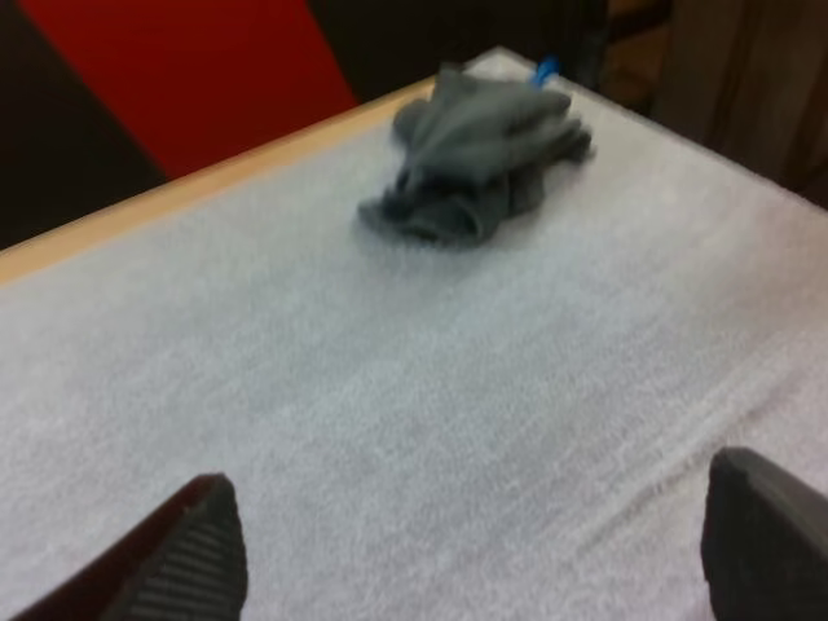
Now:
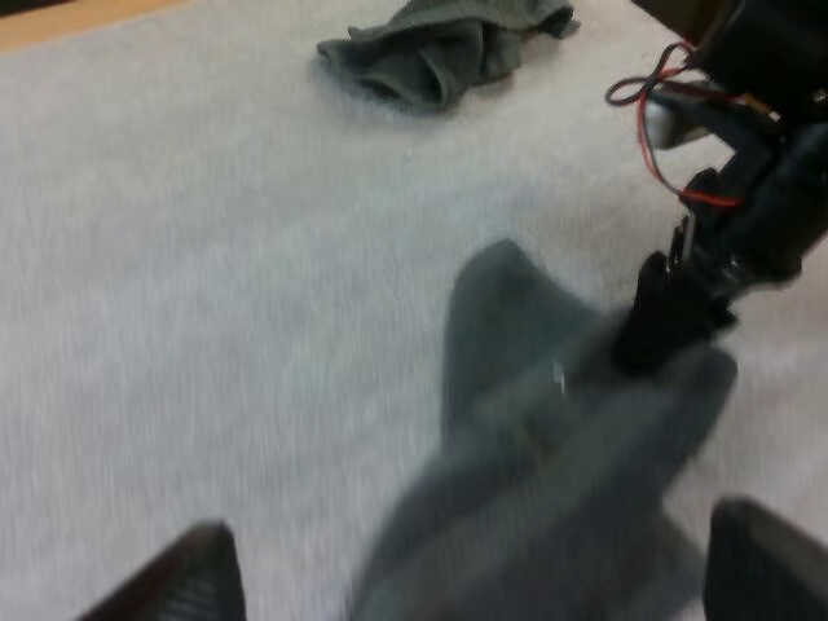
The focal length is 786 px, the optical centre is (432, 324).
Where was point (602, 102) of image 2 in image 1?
[629, 218]
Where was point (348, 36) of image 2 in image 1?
[384, 192]
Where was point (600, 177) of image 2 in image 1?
[637, 289]
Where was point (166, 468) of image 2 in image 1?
out of view
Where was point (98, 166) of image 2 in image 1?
[172, 345]
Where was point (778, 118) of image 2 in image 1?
moved
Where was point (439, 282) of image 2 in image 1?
[494, 412]
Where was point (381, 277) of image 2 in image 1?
[438, 415]
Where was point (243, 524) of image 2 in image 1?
out of view
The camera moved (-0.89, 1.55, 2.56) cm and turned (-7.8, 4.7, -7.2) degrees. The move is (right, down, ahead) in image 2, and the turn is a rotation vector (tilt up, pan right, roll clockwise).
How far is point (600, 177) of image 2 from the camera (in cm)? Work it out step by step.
Same point in image 1: (637, 289)
Lens distortion: small
With the camera's turn undone = (637, 289) rotated by (7.8, -4.7, 7.2) degrees = (581, 204)
Shift in y = 204 - 177 = 27 px
Pixels from centre = 204 - 324 = -120 px
Depth = (focal length * move down - pixels from centre * move ahead) / shift = (786 * 1.55 - (-120) * 2.56) / 27 = (1218.3 - (-307.2)) / 27 = 1525.5 / 27 = 56.5 cm
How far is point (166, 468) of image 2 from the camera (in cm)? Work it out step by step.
Same point in image 1: out of view, so can't triangulate
Depth ≈ 38.2 cm
